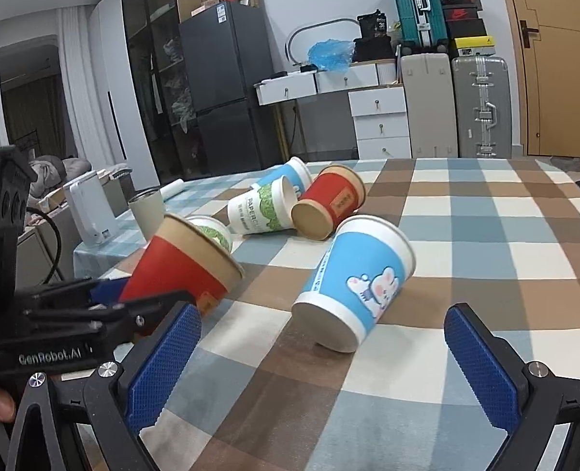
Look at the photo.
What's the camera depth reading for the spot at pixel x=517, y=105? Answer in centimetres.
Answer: 156 centimetres.
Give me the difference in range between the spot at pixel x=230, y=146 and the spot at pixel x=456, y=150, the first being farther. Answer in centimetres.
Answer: 62 centimetres.
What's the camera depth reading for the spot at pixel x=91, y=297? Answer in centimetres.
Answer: 18 centimetres.
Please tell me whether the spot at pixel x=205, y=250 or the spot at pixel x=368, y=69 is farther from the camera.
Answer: The spot at pixel x=368, y=69.
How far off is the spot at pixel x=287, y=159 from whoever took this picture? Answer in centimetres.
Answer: 236 centimetres.
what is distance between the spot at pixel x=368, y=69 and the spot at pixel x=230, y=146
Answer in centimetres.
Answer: 116 centimetres.
